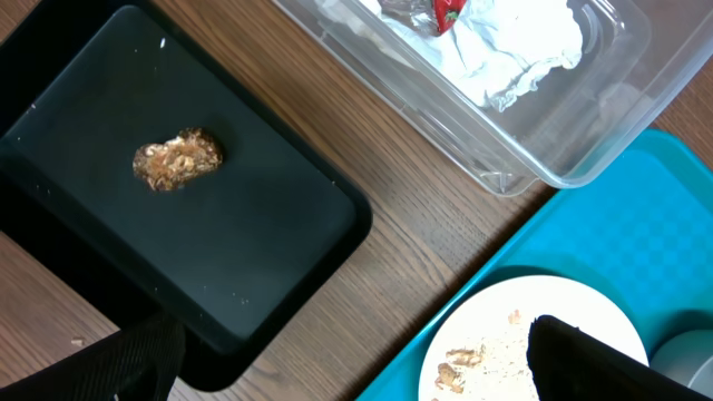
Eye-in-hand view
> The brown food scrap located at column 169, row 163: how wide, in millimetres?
33
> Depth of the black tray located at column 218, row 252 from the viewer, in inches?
11.7
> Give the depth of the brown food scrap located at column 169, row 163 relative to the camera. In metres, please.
0.272
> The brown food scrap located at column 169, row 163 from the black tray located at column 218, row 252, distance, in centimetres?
8.0
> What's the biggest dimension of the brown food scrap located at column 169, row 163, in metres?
0.066
